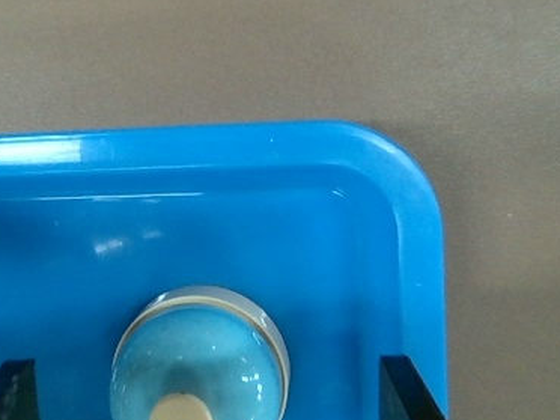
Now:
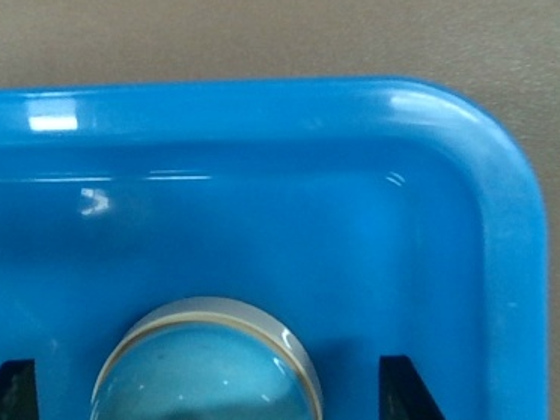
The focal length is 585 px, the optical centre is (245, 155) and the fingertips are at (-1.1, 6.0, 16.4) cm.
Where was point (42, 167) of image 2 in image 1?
[69, 189]
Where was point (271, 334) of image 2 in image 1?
[249, 313]
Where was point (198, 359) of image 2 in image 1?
[193, 330]
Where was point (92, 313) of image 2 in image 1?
[109, 301]
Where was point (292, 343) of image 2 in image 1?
[267, 322]
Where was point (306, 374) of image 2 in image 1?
[276, 344]
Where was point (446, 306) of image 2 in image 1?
[376, 289]
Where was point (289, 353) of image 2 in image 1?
[264, 328]
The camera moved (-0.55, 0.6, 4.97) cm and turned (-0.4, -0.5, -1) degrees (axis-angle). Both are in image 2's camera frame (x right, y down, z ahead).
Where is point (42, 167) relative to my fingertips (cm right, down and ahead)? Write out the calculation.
Same point in image 1: (69, 189)
Lens distortion: small
Corrected for the turn = (69, 189) rotated by (0.4, 0.5, 1) degrees = (74, 182)
Disparity in x = 74 - 42 = 32 px
Pixels from centre = 74 - 245 = -171 px
Depth = (focal length × move right - pixels from centre × move ahead) / disparity = (585 × (-0.55) - (-171) × 4.97) / 32 = (-321.75 - (-849.87)) / 32 = 528.12 / 32 = 16.5 cm
Right of the camera = (x - centre x) × depth / focal length = (42 - 245) × 16.5 / 585 = -5.7 cm
Down from the camera = (y - centre y) × depth / focal length = (167 - 155) × 16.5 / 585 = 0.3 cm
Offset = (right, down, depth) - fingertips = (-5.7, 0.3, 16.5) - (-1.1, 6.0, 16.4) = (-4.6, -5.7, 0.1) cm
Would closing now pinch that exact spot? no
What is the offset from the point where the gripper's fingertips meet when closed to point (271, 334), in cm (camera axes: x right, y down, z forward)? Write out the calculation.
Same point in image 1: (249, 313)
Lens distortion: small, but the shift is too small to rely on once the turn is undone
Estimated depth ≈ 15.4 cm
Right of the camera = (x - centre x) × depth / focal length = (271 - 245) × 15.4 / 585 = 0.7 cm
Down from the camera = (y - centre y) × depth / focal length = (334 - 155) × 15.4 / 585 = 4.7 cm
Offset = (right, down, depth) - fingertips = (0.7, 4.7, 15.4) - (-1.1, 6.0, 16.4) = (1.8, -1.3, -1.0) cm
Would closing now pinch that exact spot? maybe
